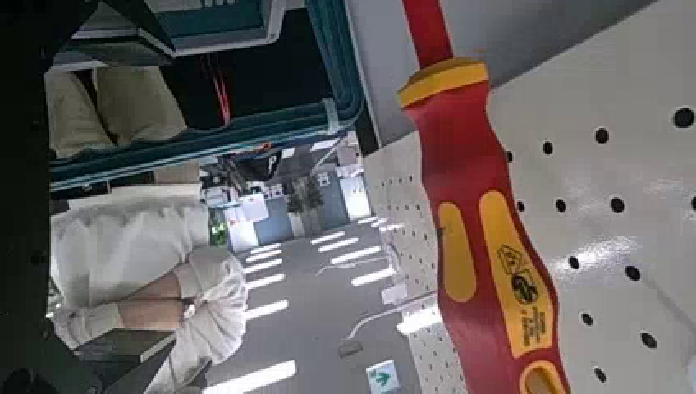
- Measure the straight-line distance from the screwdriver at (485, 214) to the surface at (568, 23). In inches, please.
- Approx. 5.7 in.
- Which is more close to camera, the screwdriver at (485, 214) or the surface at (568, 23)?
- The screwdriver at (485, 214).
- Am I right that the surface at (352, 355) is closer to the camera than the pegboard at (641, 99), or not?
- No.
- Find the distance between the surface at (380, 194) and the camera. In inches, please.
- Approx. 17.7 in.
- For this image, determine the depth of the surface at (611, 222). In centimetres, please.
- Approx. 14.9 cm.
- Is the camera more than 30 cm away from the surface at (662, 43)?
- No.
